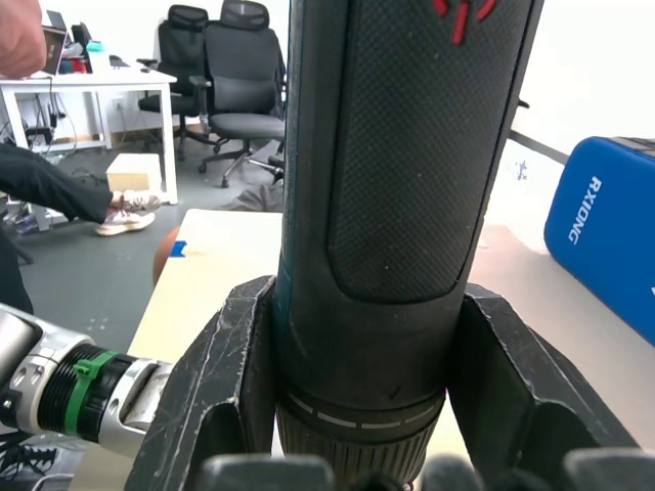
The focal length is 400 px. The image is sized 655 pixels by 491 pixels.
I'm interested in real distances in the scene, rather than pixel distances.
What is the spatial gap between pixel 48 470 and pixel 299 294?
1224 mm

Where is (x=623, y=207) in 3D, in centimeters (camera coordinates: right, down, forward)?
(38.3, -4.1, 51.7)

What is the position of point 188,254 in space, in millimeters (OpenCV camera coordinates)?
(-188, 21, 537)

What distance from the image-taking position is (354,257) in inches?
2.37

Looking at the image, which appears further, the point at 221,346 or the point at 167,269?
the point at 167,269

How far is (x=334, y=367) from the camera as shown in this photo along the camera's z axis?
0.226 ft

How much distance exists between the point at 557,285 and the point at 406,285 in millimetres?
598

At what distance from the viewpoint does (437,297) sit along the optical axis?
6.5cm

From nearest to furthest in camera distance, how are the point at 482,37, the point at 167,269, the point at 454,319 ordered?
the point at 482,37
the point at 454,319
the point at 167,269

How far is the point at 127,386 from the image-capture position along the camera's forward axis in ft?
0.789

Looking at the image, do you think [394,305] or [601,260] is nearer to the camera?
[394,305]

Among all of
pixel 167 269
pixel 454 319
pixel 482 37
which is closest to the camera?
pixel 482 37

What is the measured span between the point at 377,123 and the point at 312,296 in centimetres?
2.9

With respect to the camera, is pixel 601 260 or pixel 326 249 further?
pixel 601 260

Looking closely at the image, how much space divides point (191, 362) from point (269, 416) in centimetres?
1.9

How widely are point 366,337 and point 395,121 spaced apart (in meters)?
0.034

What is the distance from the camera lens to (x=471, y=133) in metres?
0.055

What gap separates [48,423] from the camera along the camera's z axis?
9.31 inches

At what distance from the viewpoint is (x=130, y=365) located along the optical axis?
0.841 ft

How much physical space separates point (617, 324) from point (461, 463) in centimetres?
57.7

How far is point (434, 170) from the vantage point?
56 mm

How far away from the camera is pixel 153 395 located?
24.5cm

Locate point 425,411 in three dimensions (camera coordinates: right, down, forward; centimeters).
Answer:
(1.9, 3.4, 7.8)
